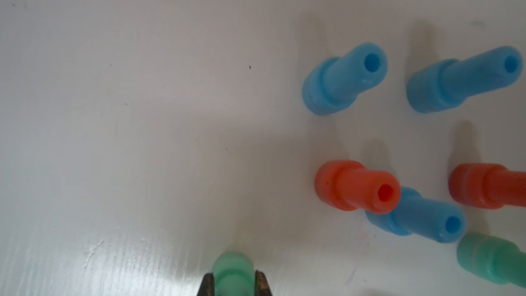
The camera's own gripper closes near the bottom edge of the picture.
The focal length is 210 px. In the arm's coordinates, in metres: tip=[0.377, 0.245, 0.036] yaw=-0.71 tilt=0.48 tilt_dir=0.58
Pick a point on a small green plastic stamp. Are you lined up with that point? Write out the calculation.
Small green plastic stamp: pixel (232, 268)
Going straight down, the gripper lands at: (235, 288)
Error right in the picture ≈ 0.001 m
Error up in the picture ≈ 0.001 m
Picture right, in the arm's axes = (cos(yaw), sin(yaw)) = (cos(-0.71), sin(-0.71)) = (0.758, -0.652)
Picture up, in the arm's axes = (-sin(yaw), cos(yaw)) = (0.652, 0.758)
Move = error right × picture right + error up × picture up = 0.001 × (0.758, -0.652) + 0.001 × (0.652, 0.758) = (0.001, 0.000) m
Goal = tip + move = (0.377, 0.245) + (0.001, 0.000) = (0.378, 0.245) m
Distance to move = √(0.001² + 0.000²) = 0.001 m
Lined up (within 0.02 m)? 0.001 < 0.02, so yes
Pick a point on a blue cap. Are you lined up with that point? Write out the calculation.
Blue cap: pixel (349, 75)
Going straight down, the gripper lands at: (235, 288)
Error right in the picture ≈ 0.051 m
Error up in the picture ≈ 0.091 m
Picture right, in the arm's axes = (cos(yaw), sin(yaw)) = (cos(-0.71), sin(-0.71)) = (0.758, -0.652)
Picture up, in the arm's axes = (-sin(yaw), cos(yaw)) = (0.652, 0.758)
Move = error right × picture right + error up × picture up = 0.051 × (0.758, -0.652) + 0.091 × (0.652, 0.758) = (0.098, 0.036) m
Goal = tip + move = (0.377, 0.245) + (0.098, 0.036) = (0.475, 0.281) m
Distance to move = √(0.098² + 0.036²) = 0.104 m
Lined up (within 0.02 m)? 0.104 ≥ 0.02, so no
